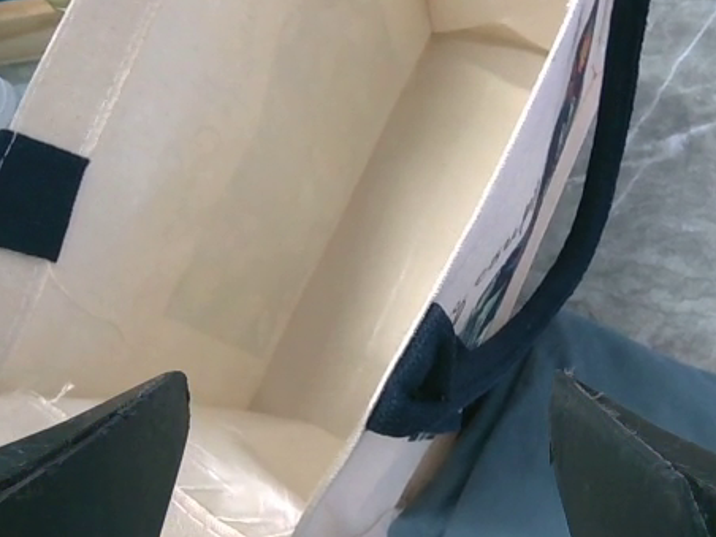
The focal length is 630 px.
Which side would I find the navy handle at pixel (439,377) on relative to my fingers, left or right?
Pretty sure it's right.
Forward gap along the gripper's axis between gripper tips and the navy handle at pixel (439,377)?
1.5 centimeters ahead.
